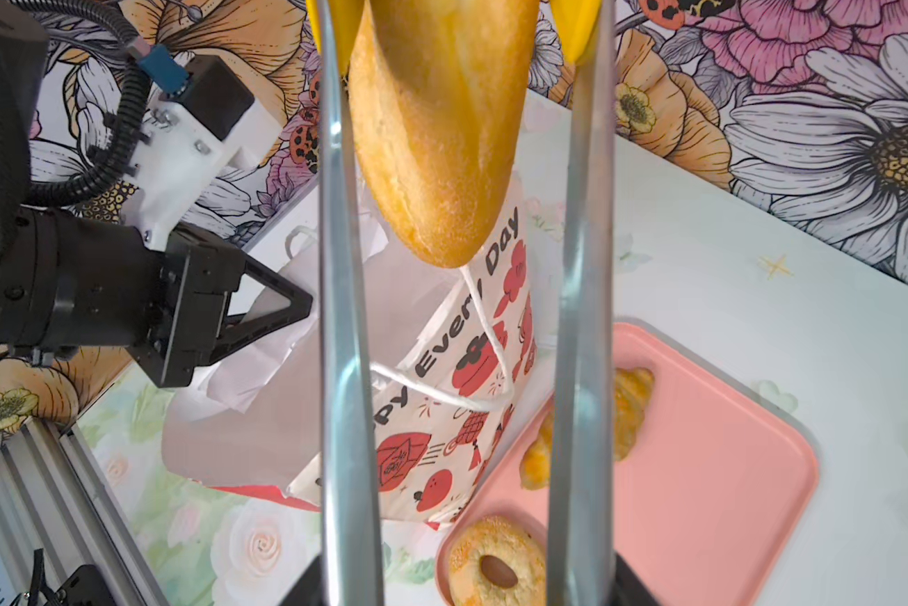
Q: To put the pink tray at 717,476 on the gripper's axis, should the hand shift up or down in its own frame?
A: Down.
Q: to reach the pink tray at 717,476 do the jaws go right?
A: Yes.
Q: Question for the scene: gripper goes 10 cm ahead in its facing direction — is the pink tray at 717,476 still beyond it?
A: Yes.
